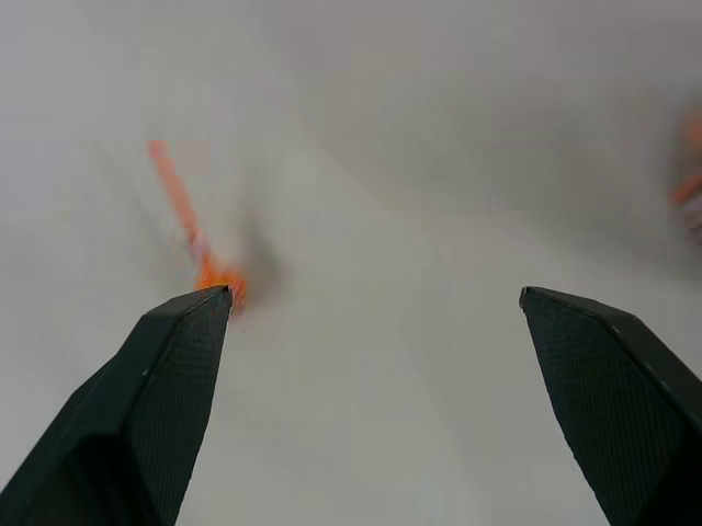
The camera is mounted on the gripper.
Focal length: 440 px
Depth-wise, which is further back, the spot at [204, 362] or the spot at [655, 414]? Answer in a sentence.

The spot at [204, 362] is farther.

Can you tell how far the spot at [140, 498] is from the camera? No need to be exact. Answer in a sentence.

The spot at [140, 498] sits about 6cm away.

Am I right that the spot at [625, 397] is closer to the camera than the spot at [553, 376], or not?

Yes

